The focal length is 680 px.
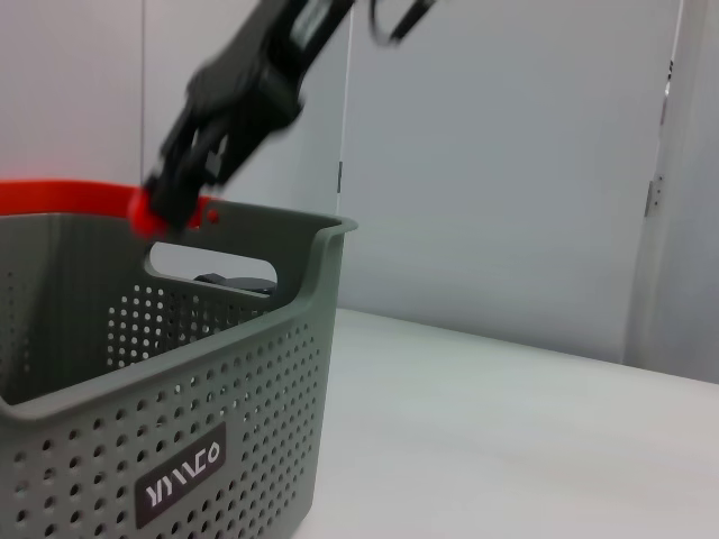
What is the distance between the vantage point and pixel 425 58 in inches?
34.56

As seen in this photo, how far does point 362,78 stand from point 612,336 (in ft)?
1.510

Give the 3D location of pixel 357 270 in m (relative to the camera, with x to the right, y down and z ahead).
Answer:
(0.008, -0.005, 0.952)

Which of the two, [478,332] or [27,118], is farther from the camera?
[478,332]

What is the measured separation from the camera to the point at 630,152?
81.4cm

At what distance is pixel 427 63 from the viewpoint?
34.57 inches

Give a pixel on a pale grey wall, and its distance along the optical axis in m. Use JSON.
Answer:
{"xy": [507, 157], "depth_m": 0.861}

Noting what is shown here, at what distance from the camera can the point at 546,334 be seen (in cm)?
87.6

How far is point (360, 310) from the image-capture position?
95.8 cm

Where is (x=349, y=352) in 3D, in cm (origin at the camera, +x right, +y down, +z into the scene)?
(-0.2, 8.8, 77.1)

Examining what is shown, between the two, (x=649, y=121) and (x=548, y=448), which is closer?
(x=548, y=448)

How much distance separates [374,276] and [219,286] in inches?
18.41

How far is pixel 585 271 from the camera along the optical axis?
0.850 m

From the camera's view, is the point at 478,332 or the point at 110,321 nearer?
the point at 110,321

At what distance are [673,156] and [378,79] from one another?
373mm

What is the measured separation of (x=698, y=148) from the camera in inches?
31.24

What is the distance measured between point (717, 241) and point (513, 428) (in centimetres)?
38.5

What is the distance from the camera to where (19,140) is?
490mm
